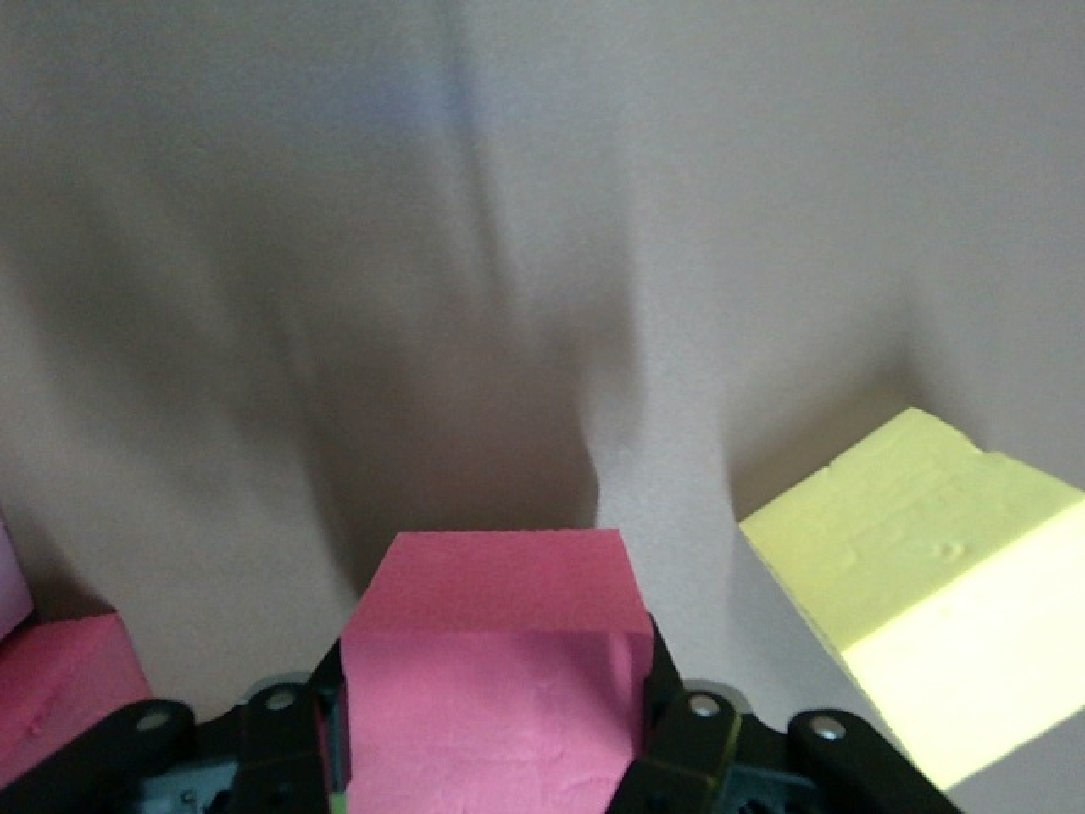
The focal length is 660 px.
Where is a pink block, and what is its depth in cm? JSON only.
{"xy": [499, 648], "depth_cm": 12.5}
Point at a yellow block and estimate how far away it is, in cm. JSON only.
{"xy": [928, 555], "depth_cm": 15.0}
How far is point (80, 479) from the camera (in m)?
0.169
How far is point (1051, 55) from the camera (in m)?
0.162
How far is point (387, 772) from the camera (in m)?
0.125
